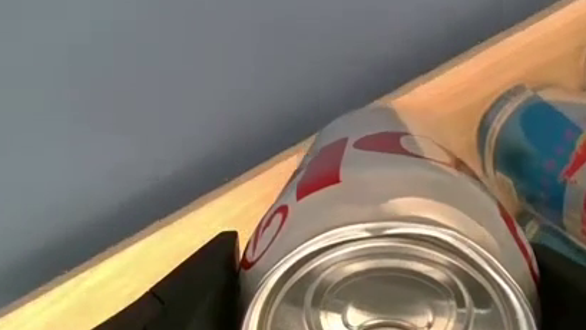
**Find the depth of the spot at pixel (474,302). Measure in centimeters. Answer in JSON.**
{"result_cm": 8.0}

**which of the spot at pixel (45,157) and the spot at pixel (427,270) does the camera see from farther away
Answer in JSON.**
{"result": "spot at pixel (45,157)"}

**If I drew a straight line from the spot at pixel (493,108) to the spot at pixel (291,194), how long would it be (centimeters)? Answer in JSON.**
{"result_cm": 13.3}

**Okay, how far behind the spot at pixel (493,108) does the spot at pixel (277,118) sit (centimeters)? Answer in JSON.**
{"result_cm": 5.0}

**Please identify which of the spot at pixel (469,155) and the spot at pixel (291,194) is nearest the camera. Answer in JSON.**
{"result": "spot at pixel (291,194)"}

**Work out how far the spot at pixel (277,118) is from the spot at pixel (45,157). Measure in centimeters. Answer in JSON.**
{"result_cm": 11.0}

